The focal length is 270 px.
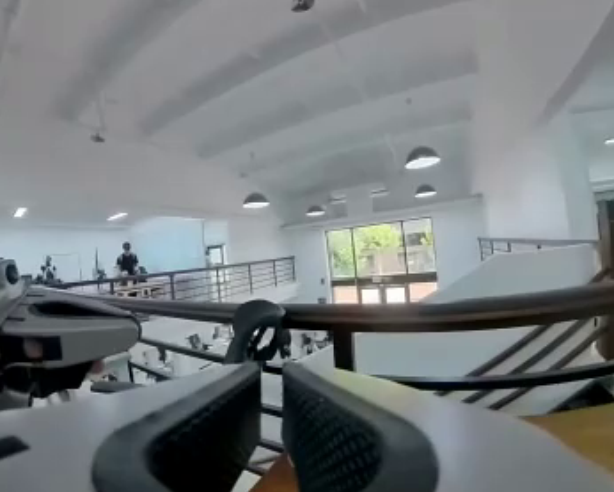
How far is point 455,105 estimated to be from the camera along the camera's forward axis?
13.290ft

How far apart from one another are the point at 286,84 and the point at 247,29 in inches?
42.18

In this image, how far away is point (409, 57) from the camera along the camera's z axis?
307.9 cm

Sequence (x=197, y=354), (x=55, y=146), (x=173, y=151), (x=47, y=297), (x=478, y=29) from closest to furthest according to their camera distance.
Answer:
(x=47, y=297) → (x=197, y=354) → (x=478, y=29) → (x=55, y=146) → (x=173, y=151)

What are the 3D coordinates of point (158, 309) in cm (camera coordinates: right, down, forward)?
(-69.2, 31.1, 114.0)

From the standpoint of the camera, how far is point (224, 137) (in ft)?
14.63

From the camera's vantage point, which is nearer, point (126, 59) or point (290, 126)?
point (126, 59)

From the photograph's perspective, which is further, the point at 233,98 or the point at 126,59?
the point at 233,98

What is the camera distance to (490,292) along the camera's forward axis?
1.86m

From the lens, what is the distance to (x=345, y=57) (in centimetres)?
302.2

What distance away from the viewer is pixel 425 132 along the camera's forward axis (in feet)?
15.41

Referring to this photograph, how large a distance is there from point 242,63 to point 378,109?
2363mm

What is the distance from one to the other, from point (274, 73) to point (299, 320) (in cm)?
344.3

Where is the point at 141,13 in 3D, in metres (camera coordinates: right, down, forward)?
(-1.543, -2.230, 1.744)

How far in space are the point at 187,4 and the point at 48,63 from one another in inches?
69.37

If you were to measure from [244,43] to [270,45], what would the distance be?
32.7cm

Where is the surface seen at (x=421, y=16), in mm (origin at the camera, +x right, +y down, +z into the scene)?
(1396, -2602, 2407)

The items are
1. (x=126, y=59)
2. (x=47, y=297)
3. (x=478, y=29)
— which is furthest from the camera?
(x=478, y=29)

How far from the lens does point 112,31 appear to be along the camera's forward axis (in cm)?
181.5

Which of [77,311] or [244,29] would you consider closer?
[77,311]

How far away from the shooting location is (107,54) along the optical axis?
207.0 cm

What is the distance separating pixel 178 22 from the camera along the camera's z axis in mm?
1953

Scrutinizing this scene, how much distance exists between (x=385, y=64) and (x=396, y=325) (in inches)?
148.57
